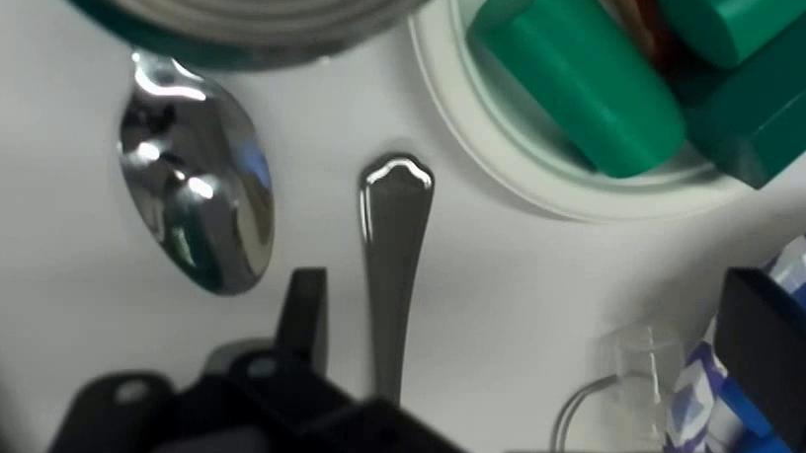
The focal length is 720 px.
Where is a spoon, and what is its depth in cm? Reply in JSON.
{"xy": [198, 191], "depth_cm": 19.4}
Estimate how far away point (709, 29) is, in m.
0.19
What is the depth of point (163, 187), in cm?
19.5
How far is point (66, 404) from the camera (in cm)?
22.7
